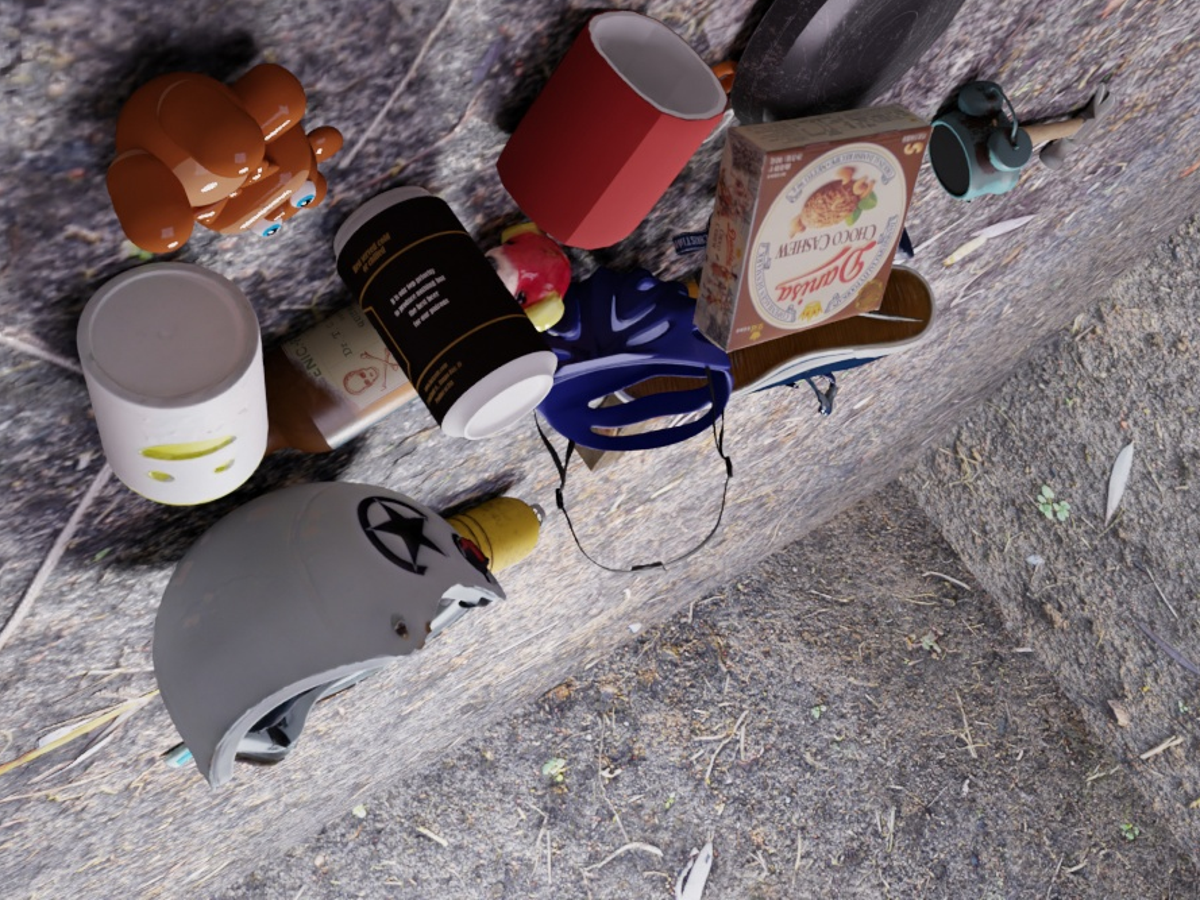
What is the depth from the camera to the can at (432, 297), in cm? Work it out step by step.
Opposite edges: (365, 203), (519, 420)
Actual size across the view ≈ 14.3 cm
Size in pixels = √((519 − 365)² + (420 − 203)²) = 266 px
Focal length ≈ 1240 px
Distance = focal length × actual size / size in pixels = 1240 × 14.3 / 266 = 66.7 cm
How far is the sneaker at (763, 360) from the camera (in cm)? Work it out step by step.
Opposite edges: (631, 396), (912, 269)
Actual size across the view ≈ 27.5 cm
Size in pixels = √((912 − 631)² + (396 − 269)²) = 308 px
Distance = focal length × actual size / size in pixels = 1240 × 27.5 / 308 = 110.7 cm
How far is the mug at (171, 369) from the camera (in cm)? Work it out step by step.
Opposite edges: (171, 262), (171, 505)
Actual size across the view ≈ 12.0 cm
Size in pixels = 505 − 262 = 243 px
Distance = focal length × actual size / size in pixels = 1240 × 12.0 / 243 = 61.2 cm
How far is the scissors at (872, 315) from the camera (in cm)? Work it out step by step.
Opposite edges: (687, 282), (919, 320)
Actual size across the view ≈ 18.9 cm
Size in pixels = √((919 − 687)² + (320 − 282)²) = 235 px
Distance = focal length × actual size / size in pixels = 1240 × 18.9 / 235 = 99.7 cm
